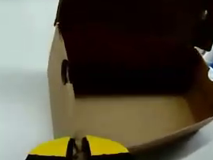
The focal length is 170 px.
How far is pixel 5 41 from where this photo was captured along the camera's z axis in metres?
0.252

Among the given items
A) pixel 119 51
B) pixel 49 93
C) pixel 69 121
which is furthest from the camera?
pixel 119 51

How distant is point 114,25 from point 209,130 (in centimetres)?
31.7

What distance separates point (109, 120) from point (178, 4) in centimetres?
21.3

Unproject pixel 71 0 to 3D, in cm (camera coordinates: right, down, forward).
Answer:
(-4.0, -9.6, 18.3)

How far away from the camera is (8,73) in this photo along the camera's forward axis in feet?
0.720

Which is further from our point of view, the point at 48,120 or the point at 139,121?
the point at 139,121

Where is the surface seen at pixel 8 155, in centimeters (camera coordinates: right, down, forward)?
(-10.8, 9.1, 15.5)

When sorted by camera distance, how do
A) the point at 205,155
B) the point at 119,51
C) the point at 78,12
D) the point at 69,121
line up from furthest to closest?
the point at 205,155, the point at 119,51, the point at 78,12, the point at 69,121

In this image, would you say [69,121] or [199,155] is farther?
[199,155]

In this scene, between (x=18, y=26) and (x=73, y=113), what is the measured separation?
0.257 metres

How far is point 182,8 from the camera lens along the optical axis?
0.819 ft

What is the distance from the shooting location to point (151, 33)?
0.841ft

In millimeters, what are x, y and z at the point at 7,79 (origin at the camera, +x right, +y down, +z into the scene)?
(-142, 2, 212)

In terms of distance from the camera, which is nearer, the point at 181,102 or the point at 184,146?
the point at 184,146

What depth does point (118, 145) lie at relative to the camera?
99 millimetres

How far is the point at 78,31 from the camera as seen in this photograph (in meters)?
0.207

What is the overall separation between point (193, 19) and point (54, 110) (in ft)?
0.926

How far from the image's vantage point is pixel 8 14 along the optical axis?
0.299 meters

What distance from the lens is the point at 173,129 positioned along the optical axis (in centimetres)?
27.0

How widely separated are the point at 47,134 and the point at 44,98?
0.174ft

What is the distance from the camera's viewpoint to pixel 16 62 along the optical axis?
9.29 inches

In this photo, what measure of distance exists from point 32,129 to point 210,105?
31.8 cm
